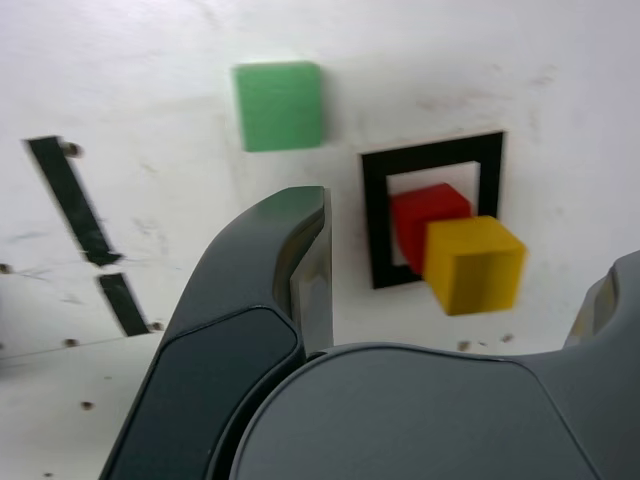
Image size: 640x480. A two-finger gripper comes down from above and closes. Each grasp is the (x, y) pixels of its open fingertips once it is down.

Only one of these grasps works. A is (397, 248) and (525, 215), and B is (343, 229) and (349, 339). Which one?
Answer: A

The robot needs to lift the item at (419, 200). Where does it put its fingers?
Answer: [[388, 257], [533, 233]]

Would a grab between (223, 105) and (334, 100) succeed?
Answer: Yes

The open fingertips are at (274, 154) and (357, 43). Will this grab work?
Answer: No

